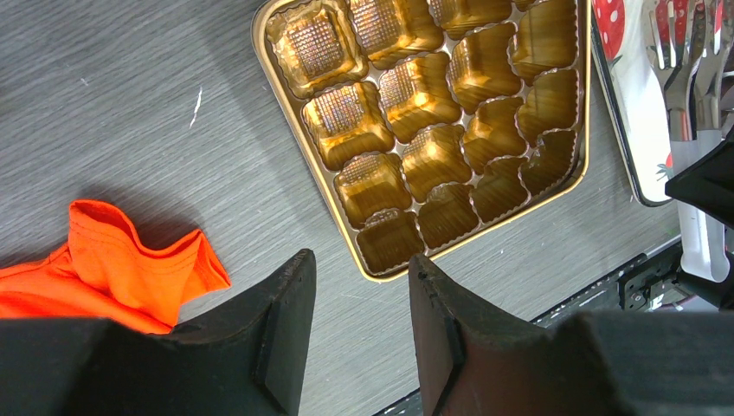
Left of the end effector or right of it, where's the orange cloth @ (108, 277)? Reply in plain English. With the gripper as reference, the orange cloth @ (108, 277) sits to the left.
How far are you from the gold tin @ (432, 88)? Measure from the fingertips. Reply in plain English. The gold tin @ (432, 88) sits 13.8 centimetres from the gripper's fingertips.
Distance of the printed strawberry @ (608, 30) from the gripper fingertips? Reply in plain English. The Euclidean distance from the gripper fingertips to the printed strawberry @ (608, 30) is 27.8 centimetres.
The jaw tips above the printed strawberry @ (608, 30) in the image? No.
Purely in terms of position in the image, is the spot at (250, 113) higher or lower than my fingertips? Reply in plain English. The spot at (250, 113) is higher in the image.
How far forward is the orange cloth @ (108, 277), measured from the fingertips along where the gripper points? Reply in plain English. For the fingertips to be even with the orange cloth @ (108, 277), the arm must advance 3.6 centimetres.
